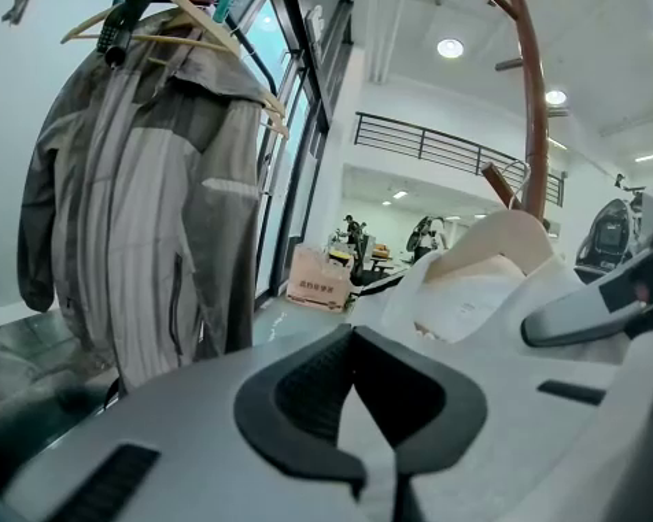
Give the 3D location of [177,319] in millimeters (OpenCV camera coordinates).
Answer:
(-307, 129, 390)

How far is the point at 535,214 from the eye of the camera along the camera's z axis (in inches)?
6.97

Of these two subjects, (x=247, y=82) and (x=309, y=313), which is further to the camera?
(x=309, y=313)

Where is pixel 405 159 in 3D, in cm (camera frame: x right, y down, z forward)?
(163.6, -211.2, 378.0)

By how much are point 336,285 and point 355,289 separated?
52.1 centimetres

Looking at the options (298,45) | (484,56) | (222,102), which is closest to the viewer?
(222,102)

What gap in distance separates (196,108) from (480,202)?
5.139 metres

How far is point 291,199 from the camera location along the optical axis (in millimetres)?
2293

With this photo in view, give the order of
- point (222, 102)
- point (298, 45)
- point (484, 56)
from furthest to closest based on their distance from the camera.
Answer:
point (484, 56) → point (298, 45) → point (222, 102)

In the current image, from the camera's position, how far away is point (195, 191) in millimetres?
315

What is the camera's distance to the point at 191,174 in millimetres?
325

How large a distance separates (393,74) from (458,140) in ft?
7.033

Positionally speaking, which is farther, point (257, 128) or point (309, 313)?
point (309, 313)

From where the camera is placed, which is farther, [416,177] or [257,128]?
[416,177]

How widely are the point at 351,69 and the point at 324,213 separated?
2746mm

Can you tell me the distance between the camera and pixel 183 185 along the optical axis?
331mm

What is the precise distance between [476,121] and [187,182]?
545.2cm

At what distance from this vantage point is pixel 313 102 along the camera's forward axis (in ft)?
6.675

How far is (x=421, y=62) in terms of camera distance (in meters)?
2.780

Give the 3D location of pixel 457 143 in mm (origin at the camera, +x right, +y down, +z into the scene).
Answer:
(2811, -2500, 3458)

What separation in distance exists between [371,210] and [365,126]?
1880 millimetres

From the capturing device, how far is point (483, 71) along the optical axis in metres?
2.421

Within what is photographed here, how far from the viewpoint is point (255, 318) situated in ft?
6.588
